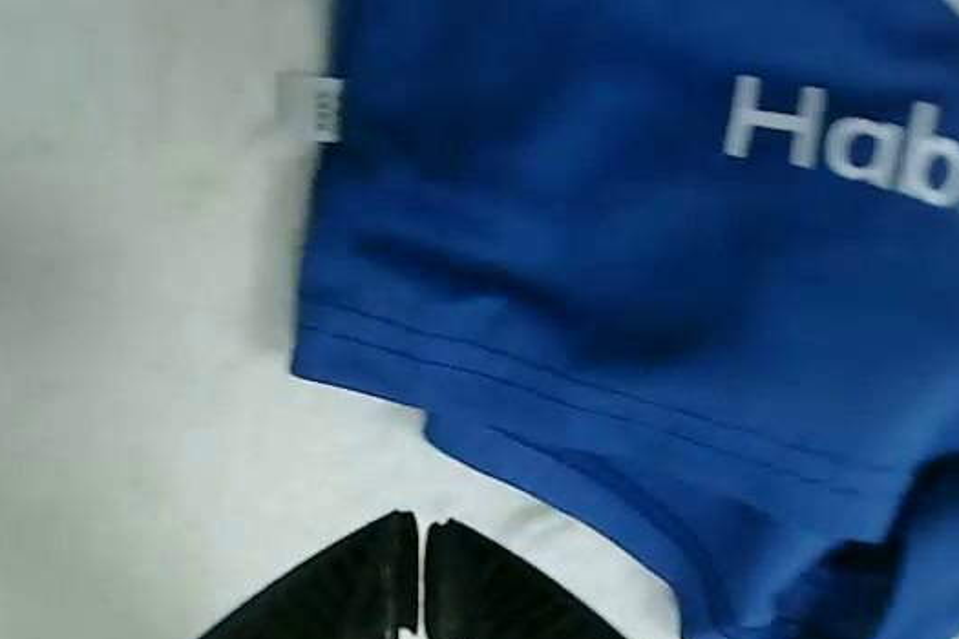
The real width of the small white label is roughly 0.014 meters.
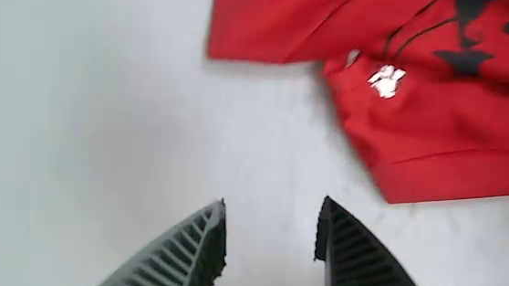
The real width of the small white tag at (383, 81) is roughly 0.019 meters.
